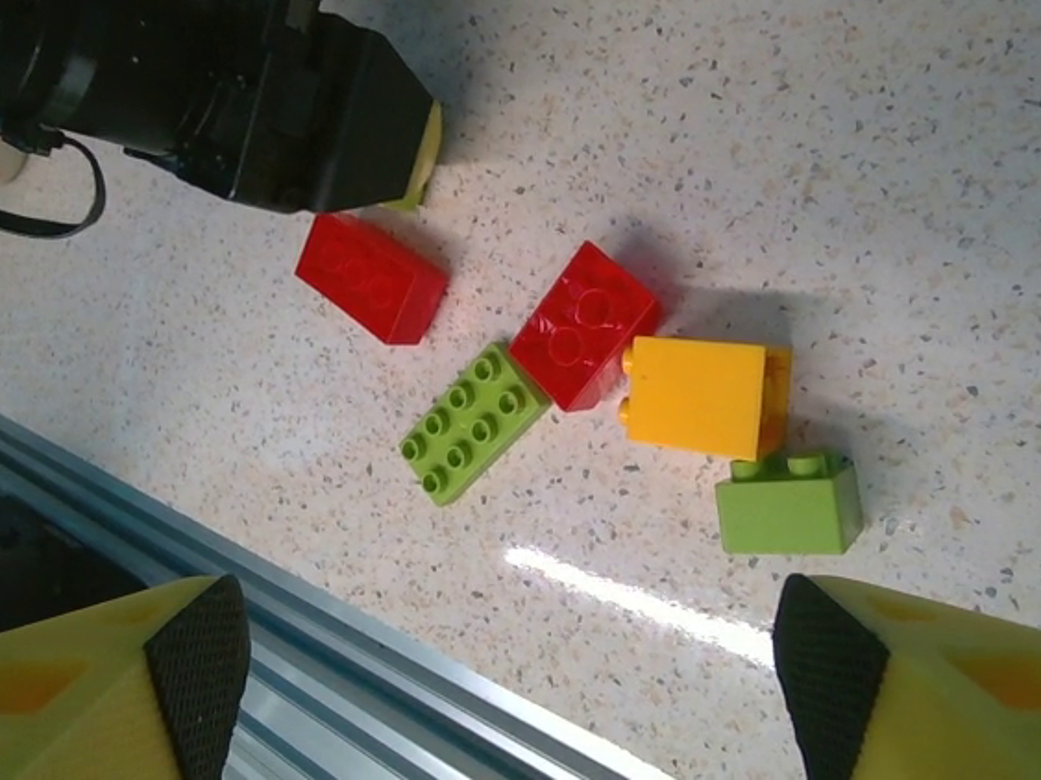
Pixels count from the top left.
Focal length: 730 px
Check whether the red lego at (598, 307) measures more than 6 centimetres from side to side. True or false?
False.
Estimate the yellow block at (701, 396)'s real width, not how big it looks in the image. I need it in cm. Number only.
3.1
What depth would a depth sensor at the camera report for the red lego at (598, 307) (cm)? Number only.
23.2
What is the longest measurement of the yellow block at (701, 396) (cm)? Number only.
4.6
